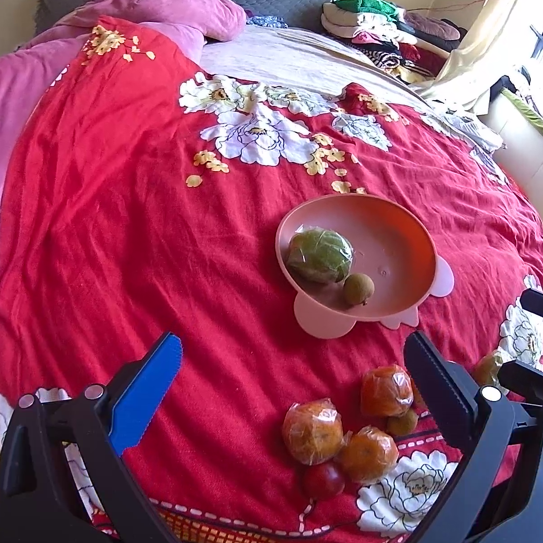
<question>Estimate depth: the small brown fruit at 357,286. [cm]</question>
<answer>The depth is 22 cm.</answer>
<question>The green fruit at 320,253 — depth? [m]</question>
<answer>0.21 m, roughly.</answer>
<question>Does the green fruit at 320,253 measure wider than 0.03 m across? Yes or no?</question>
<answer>yes</answer>
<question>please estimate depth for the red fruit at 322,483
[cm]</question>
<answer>Depth: 13 cm.</answer>
